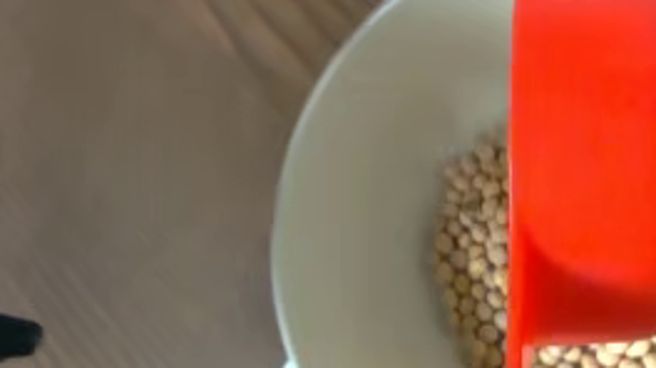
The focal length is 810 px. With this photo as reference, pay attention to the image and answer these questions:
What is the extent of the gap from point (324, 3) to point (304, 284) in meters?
0.175

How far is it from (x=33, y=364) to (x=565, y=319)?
0.373 metres

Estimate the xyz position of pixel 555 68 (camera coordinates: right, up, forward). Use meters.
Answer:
(0.027, 0.014, 0.094)

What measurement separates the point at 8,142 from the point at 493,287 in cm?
29.3

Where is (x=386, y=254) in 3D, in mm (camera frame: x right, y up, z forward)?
(20, -23, 267)

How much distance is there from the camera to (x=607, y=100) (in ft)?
0.303

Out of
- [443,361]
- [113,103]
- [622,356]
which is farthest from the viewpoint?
[113,103]

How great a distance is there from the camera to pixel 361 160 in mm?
257

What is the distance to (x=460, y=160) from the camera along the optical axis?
277 mm

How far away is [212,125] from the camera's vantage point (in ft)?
1.294

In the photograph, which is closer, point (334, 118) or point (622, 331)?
point (622, 331)

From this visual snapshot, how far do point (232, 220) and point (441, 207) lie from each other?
129mm

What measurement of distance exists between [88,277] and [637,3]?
14.01 inches

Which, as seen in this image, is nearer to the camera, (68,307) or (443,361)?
(443,361)

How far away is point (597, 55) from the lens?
0.094 m

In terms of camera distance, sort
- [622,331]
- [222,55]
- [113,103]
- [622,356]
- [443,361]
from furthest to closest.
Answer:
1. [113,103]
2. [222,55]
3. [443,361]
4. [622,356]
5. [622,331]

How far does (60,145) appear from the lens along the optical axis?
1.439ft

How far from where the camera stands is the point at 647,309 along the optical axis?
0.304 ft

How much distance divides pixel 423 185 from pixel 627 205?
0.186 m

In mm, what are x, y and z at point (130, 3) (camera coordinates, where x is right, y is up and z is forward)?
(-95, 90, 434)

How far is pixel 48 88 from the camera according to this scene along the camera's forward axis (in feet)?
1.476

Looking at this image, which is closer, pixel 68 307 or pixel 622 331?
pixel 622 331

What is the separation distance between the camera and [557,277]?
0.092m
